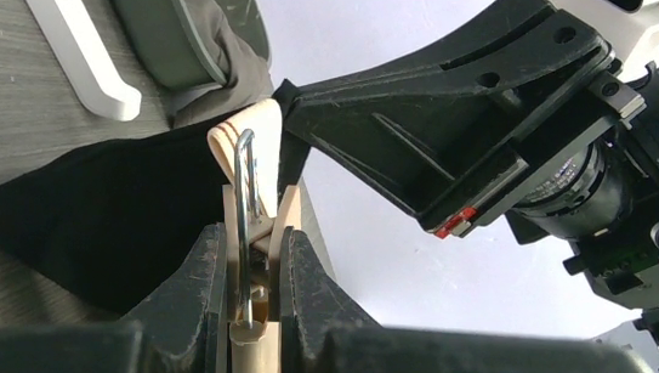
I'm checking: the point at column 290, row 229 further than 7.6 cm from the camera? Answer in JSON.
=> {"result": true}
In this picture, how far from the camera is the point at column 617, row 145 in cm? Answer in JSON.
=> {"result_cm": 28}
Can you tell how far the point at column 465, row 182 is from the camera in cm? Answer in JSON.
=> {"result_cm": 23}
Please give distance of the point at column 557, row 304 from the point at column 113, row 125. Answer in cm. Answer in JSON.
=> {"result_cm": 78}
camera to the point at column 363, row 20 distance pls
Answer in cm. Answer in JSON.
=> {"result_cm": 86}
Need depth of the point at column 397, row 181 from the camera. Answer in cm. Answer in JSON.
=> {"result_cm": 24}
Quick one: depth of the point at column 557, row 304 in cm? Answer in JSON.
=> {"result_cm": 89}
